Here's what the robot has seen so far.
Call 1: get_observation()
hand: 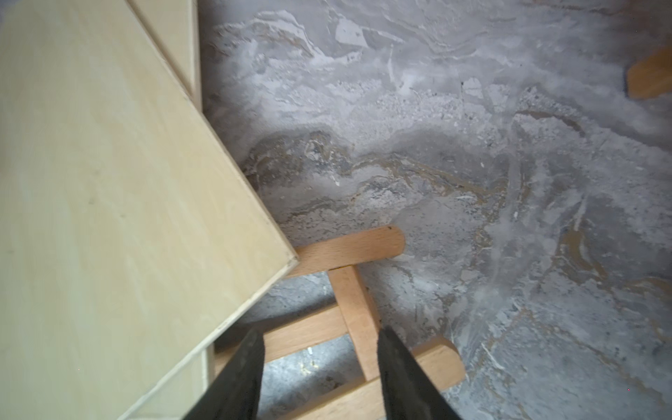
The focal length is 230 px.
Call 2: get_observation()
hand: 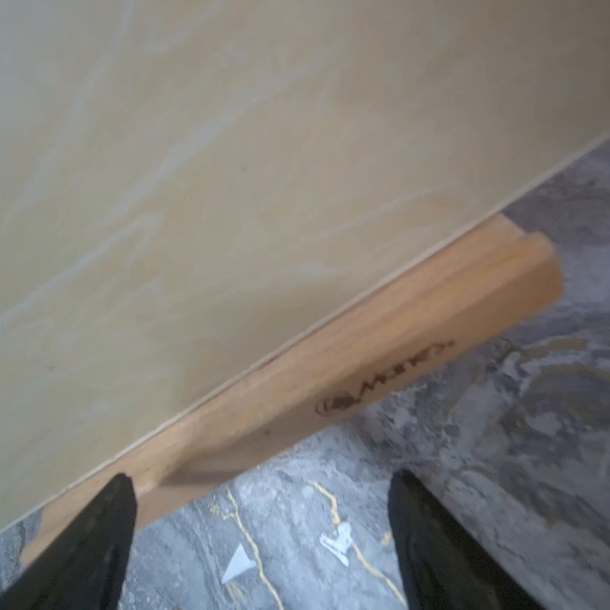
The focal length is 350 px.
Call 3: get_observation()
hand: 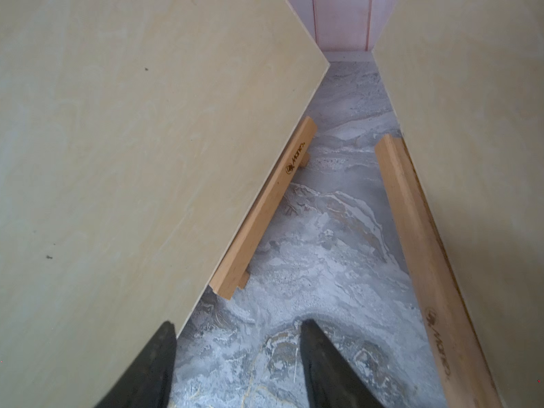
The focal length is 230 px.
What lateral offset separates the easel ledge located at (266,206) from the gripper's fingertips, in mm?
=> right 24 millimetres
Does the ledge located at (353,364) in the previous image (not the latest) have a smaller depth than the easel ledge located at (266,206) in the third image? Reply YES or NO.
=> YES
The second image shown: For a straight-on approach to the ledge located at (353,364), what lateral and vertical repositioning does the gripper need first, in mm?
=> right 20 millimetres and up 36 millimetres
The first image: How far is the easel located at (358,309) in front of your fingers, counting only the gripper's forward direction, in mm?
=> 43 millimetres
